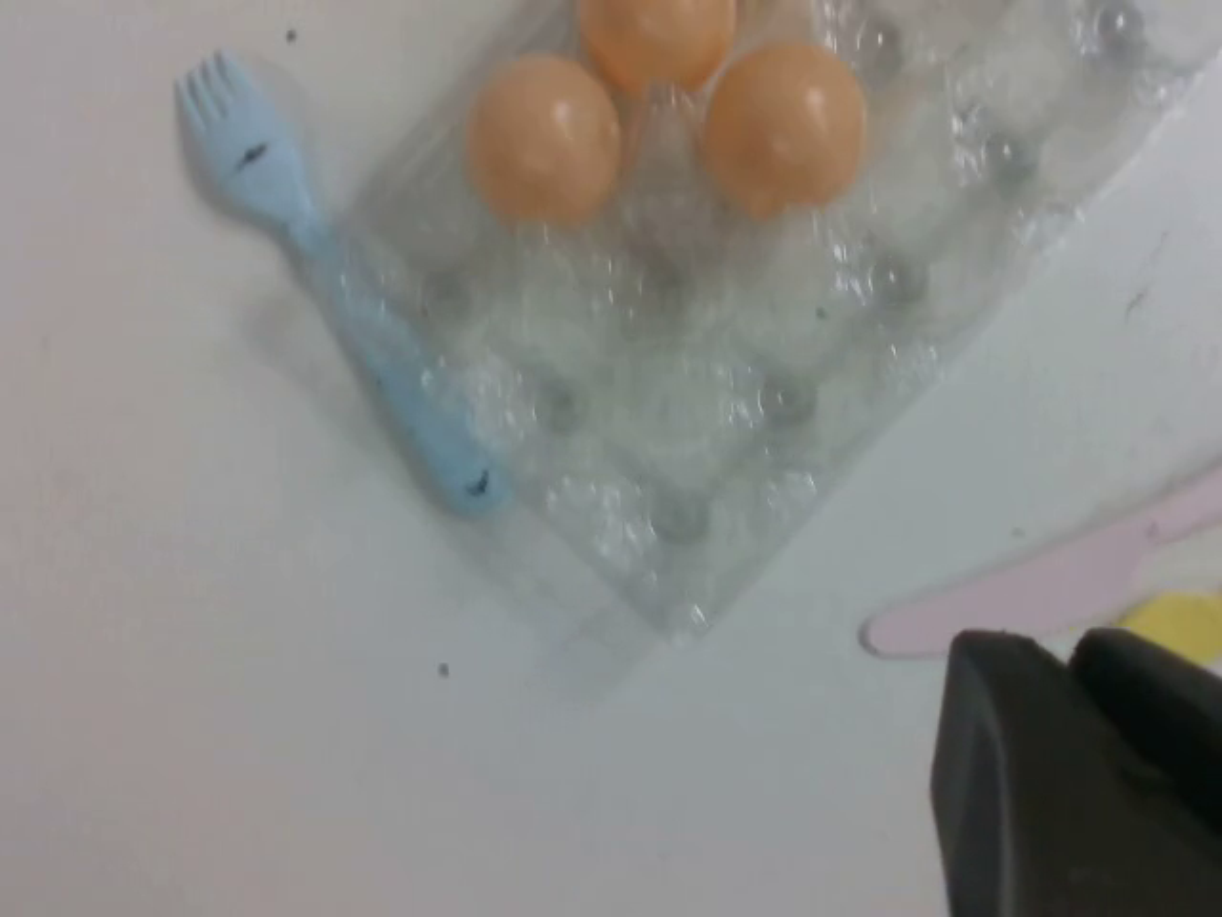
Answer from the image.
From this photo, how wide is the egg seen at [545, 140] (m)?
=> roughly 0.045 m
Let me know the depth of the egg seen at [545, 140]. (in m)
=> roughly 0.327 m
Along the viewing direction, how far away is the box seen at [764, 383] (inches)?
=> roughly 14.2 in
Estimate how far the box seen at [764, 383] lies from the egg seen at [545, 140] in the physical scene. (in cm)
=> roughly 9.9 cm
